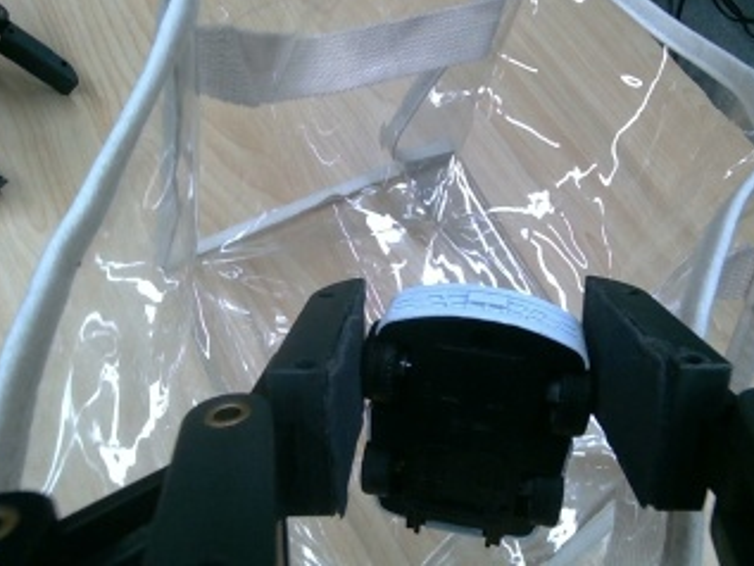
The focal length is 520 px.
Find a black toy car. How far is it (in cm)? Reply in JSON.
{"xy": [469, 434], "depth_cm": 9.4}
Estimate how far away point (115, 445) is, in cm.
25.1
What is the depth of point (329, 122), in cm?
35.0
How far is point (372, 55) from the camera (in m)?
0.221
